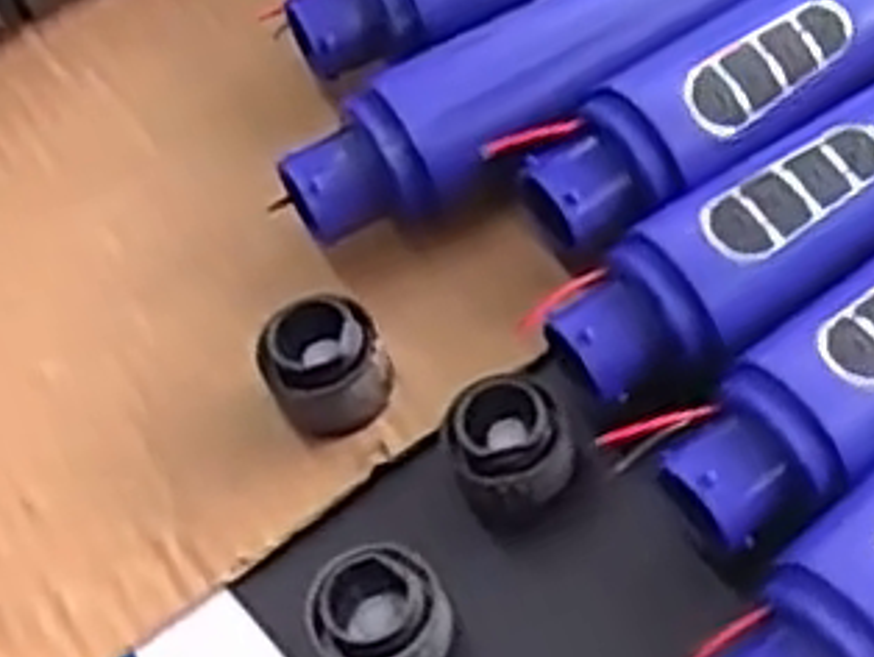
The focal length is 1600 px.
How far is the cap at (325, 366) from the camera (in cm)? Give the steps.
Endpoints: (294, 302), (357, 430)
Physical span ≈ 3.5 cm
Span in the image = √((357 - 294)² + (430 - 302)²) = 143 px
Depth = focal length · physical span / span in the image = 1600 · 3.5 / 143 = 39.2 cm
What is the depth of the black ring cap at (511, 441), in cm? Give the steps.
Endpoints: (481, 380), (532, 520)
Physical span ≈ 3.5 cm
Span in the image = √((532 - 481)² + (520 - 380)²) = 149 px
Depth = focal length · physical span / span in the image = 1600 · 3.5 / 149 = 37.6 cm
